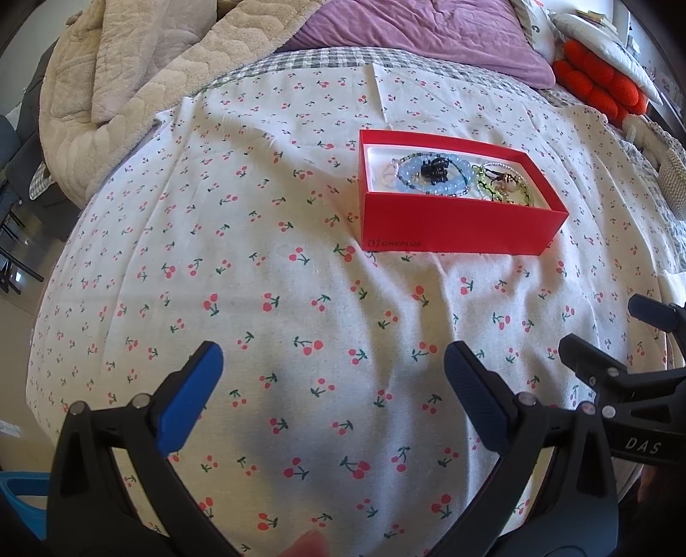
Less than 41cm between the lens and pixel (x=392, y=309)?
yes
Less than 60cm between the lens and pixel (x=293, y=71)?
yes
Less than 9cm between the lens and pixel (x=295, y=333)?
no
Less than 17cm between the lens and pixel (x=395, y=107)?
no
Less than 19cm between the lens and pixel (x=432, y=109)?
no
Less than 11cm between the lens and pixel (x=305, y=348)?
no
